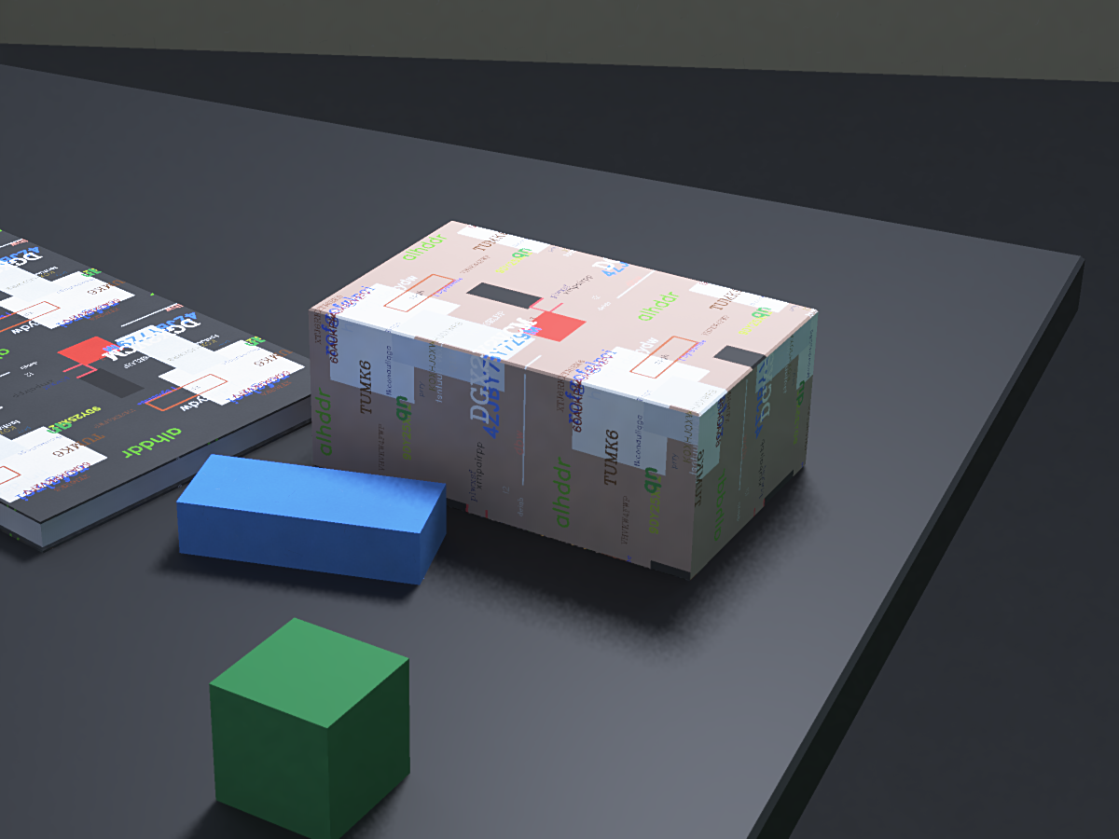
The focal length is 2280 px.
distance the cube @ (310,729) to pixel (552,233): 46.3 cm
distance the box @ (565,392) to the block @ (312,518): 9.8 cm
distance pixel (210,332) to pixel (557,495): 20.1 cm
